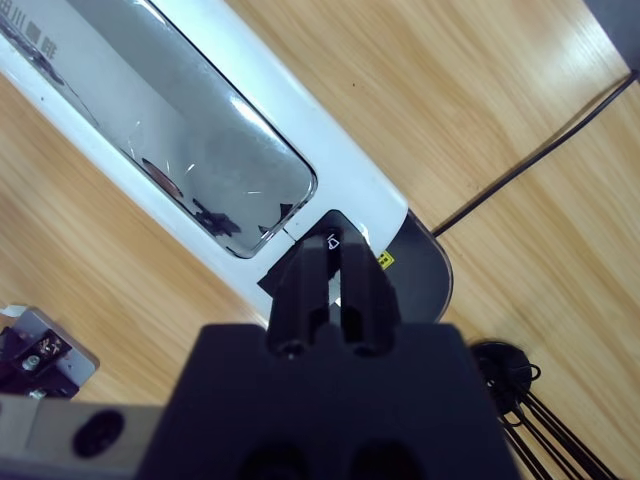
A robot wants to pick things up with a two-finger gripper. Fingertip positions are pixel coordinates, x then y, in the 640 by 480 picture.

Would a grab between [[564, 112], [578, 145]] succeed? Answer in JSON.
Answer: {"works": true}

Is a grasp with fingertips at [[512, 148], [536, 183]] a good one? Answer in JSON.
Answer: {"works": true}

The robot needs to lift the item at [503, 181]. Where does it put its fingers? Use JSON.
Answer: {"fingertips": [[547, 130], [561, 156]]}

